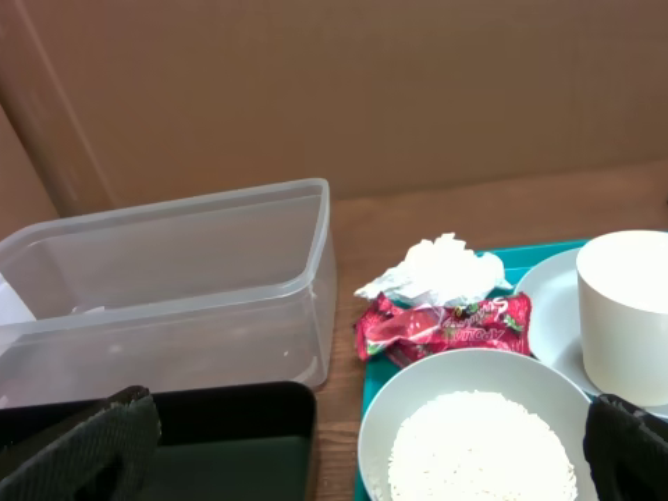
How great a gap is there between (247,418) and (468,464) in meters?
0.140

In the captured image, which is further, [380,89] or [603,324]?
[380,89]

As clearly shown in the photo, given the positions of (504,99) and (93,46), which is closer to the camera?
(504,99)

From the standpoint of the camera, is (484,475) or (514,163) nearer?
(484,475)

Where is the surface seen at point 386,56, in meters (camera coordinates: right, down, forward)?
(0.064, -0.234, 0.542)

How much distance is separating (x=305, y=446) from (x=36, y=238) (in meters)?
0.355

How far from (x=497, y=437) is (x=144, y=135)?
0.606 m

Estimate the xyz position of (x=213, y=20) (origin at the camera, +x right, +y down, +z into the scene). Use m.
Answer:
(-0.145, -0.279, 0.560)

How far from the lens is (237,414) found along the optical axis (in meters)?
0.293

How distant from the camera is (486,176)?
59.2cm

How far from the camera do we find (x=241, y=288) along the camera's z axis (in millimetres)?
475

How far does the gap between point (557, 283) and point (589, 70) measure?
307 mm

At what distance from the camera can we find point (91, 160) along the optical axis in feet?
2.284

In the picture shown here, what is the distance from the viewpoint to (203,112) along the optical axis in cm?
62.0

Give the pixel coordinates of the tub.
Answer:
[135,301]

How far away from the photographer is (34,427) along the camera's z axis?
1.055ft

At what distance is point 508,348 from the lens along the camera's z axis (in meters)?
0.276

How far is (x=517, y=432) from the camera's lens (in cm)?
24.2
